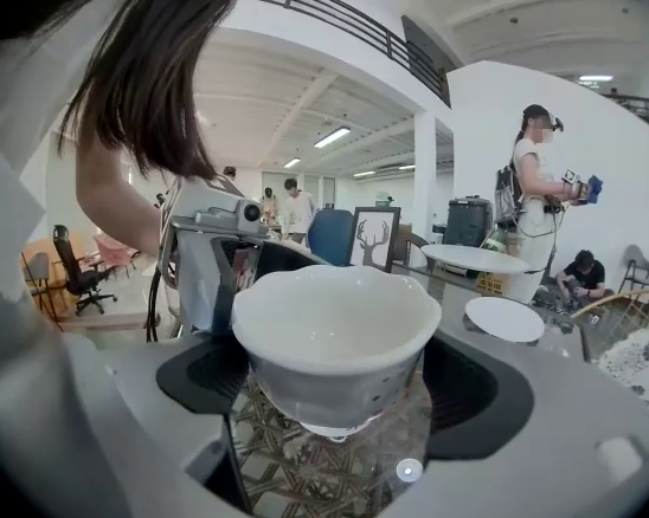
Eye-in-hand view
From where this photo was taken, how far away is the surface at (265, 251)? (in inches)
That's 7.0 inches.

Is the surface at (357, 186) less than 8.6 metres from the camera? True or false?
True.

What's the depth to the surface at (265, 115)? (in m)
2.602 metres from the camera.

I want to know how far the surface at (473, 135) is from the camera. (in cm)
It's about 186.0 centimetres away.

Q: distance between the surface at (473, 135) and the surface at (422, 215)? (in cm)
165.2 centimetres

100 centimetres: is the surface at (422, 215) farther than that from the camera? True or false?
True.

